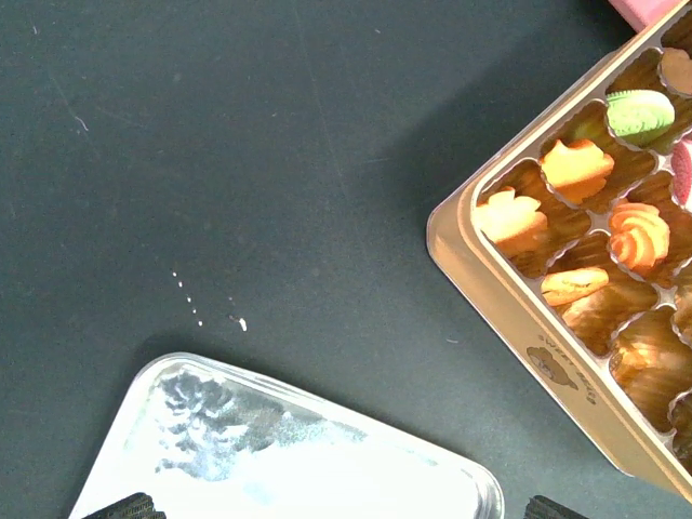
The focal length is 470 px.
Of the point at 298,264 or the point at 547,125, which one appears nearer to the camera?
the point at 547,125

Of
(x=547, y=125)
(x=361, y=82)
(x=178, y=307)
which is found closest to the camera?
(x=547, y=125)

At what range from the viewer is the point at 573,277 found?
8.20 inches

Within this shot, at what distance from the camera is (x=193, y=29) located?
241 mm

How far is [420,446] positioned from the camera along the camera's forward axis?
0.752 feet

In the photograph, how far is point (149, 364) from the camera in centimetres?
21.2

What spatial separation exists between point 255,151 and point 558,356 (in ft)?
0.566

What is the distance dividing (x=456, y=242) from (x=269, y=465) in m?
0.134

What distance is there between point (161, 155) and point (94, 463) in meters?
0.146

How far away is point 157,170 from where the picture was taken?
230 millimetres

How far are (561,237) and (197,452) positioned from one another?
19.3 centimetres

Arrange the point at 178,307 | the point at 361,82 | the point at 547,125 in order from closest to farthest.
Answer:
the point at 547,125 < the point at 178,307 < the point at 361,82

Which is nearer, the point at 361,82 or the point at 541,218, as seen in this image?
the point at 541,218

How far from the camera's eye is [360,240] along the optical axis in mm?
240

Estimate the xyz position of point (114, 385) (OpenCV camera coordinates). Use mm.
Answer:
(-107, 58, 215)

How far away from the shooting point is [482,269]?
0.202m

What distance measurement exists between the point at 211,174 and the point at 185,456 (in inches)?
5.29

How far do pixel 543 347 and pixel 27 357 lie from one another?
0.234 m

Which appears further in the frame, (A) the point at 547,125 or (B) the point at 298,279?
(B) the point at 298,279

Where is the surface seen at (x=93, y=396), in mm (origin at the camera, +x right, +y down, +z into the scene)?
(-116, 63, 213)

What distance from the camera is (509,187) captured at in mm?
218

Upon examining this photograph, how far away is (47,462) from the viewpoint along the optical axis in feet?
0.678

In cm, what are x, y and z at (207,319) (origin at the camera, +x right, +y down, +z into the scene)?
(-6.7, 2.9, 22.5)
